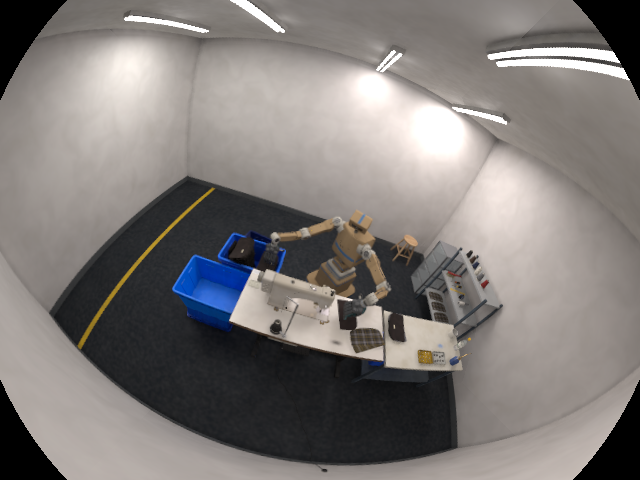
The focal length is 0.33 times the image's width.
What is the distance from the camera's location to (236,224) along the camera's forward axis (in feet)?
10.255

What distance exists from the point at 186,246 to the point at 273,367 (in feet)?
6.368

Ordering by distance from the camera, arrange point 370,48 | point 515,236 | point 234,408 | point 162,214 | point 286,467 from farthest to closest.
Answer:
point 162,214 > point 515,236 > point 370,48 > point 234,408 > point 286,467

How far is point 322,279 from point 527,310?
2426 mm

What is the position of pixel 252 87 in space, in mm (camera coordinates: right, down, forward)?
(-1019, -2301, 2478)

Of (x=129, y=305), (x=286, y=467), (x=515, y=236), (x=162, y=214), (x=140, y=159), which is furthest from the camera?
(x=162, y=214)

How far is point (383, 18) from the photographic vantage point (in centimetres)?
72.7

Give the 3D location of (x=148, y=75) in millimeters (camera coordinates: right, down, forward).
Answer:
(-2249, -2157, 1470)

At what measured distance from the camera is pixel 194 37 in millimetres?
1728

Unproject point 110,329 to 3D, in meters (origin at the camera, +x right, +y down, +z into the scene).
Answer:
(-2.236, 0.955, 1.289)

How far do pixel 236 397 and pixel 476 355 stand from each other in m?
2.710

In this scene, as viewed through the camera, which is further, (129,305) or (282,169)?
(282,169)

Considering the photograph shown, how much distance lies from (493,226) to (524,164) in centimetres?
101.7

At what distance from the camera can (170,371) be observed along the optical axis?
134.9 centimetres

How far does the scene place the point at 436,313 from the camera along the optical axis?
2536 mm

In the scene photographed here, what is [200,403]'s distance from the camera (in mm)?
1255

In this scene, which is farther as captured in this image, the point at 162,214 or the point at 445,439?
the point at 162,214

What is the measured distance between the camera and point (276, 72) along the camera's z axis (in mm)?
2318

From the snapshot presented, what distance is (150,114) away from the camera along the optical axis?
191.3cm

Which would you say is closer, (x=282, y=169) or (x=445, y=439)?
(x=445, y=439)

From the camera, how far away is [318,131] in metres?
2.843

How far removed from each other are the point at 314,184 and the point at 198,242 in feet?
6.667

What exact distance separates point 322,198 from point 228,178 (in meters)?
1.780
